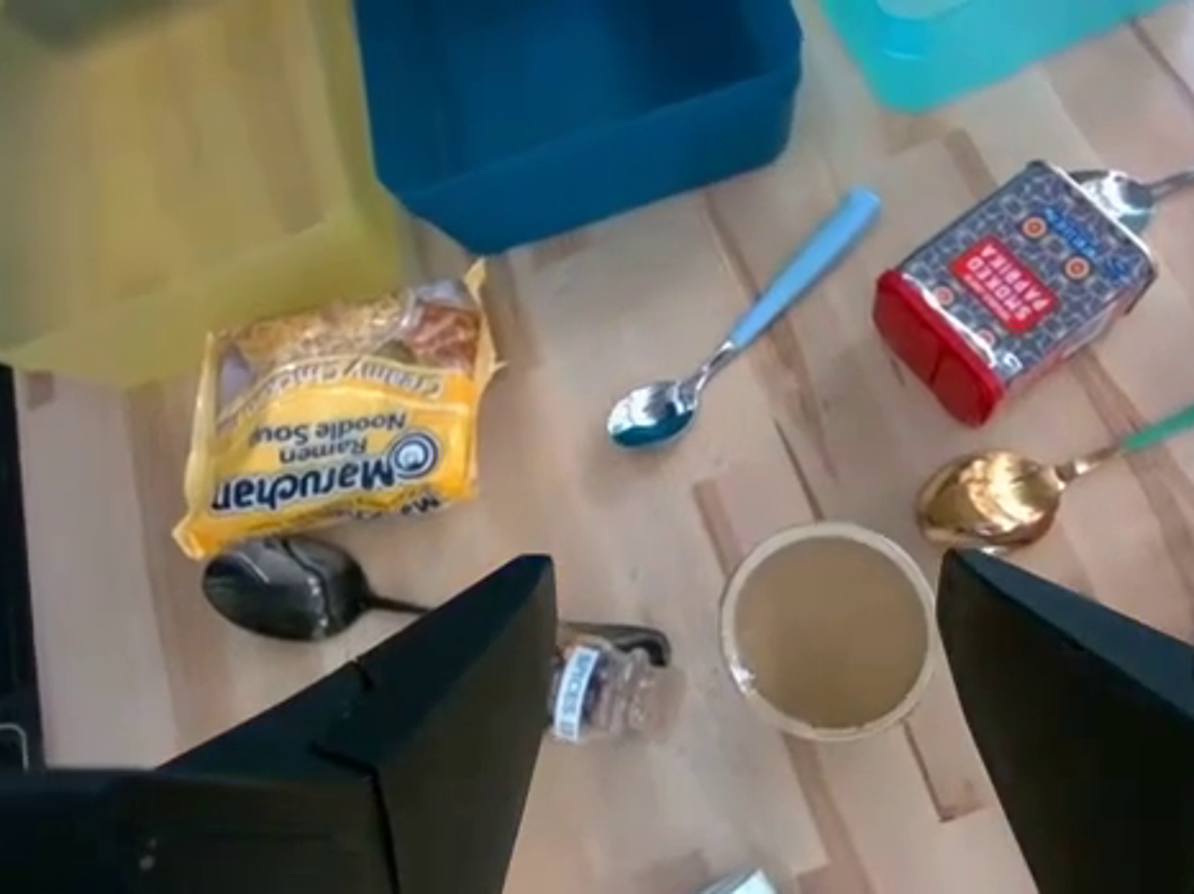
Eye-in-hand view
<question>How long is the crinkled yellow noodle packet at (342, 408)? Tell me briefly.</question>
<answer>Probably 5 inches.</answer>
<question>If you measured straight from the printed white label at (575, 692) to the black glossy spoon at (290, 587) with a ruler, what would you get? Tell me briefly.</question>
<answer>It's about 5 inches.</answer>
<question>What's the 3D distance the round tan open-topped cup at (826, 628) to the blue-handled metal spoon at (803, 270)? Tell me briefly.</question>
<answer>About 7 inches.</answer>
